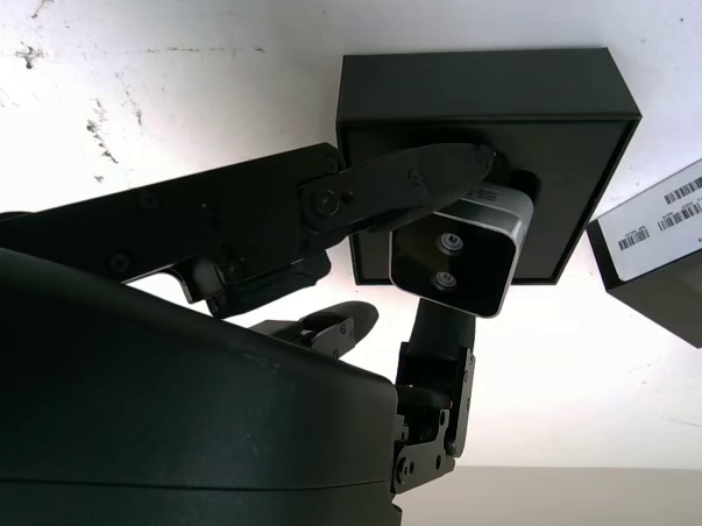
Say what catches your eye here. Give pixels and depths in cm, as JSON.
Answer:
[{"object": "lid", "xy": [671, 250], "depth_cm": 17.9}]

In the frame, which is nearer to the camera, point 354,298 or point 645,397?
point 354,298

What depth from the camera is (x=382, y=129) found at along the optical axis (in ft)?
0.430

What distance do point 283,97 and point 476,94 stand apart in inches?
2.87

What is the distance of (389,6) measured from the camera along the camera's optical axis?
14.2cm

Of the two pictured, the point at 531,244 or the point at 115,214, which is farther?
the point at 531,244

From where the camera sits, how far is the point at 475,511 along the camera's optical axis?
72.0cm

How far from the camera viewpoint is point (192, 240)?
0.079 meters

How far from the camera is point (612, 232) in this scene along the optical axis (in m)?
0.201

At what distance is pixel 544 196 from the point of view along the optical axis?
0.148 metres

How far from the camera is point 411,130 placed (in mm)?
131

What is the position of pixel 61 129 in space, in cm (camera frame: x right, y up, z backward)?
(-11.9, 5.5, -19.0)

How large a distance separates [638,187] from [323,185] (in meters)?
0.166

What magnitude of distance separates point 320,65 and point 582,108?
0.086 metres

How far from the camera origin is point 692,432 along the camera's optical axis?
42.6 centimetres

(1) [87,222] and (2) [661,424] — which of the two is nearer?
(1) [87,222]

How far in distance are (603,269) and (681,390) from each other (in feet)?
0.768

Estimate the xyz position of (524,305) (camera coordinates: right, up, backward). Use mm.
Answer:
(103, -25, -268)
